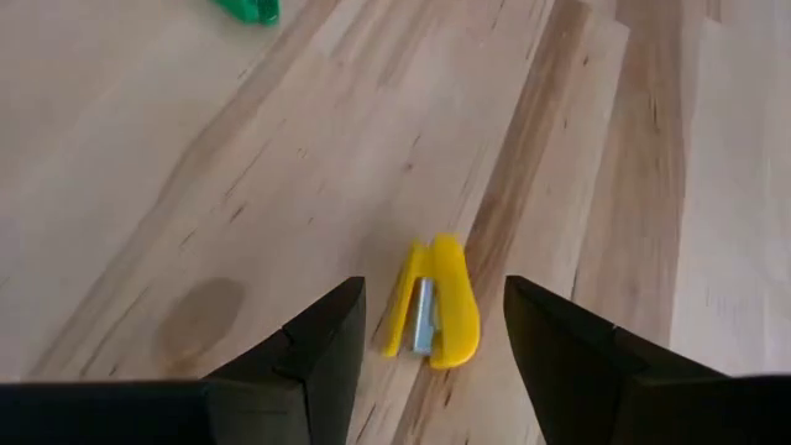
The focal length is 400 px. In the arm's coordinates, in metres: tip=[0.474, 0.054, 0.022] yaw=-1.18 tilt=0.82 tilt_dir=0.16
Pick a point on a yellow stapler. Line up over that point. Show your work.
Yellow stapler: pixel (435, 304)
Spot straight below the gripper: (432, 299)
Error right in the picture: about 0.002 m
Error up in the picture: about -0.001 m
Picture right, in the arm's axes = (cos(yaw), sin(yaw)) = (cos(-1.18), sin(-1.18)) = (0.381, -0.925)
Picture up, in the arm's axes = (-sin(yaw), cos(yaw)) = (0.925, 0.381)
Move = error right * picture right + error up * picture up = 0.002 * (0.381, -0.925) + (-0.001) * (0.925, 0.381) = (0.000, -0.002) m
New position = tip + move = (0.474, 0.054) + (0.000, -0.002) = (0.474, 0.052) m
Length of the move = sqrt(0.000^2 + (-0.002)^2) = 0.002 m
Lined up before the move (within 0.02 m)? 0.002 < 0.02, so yes
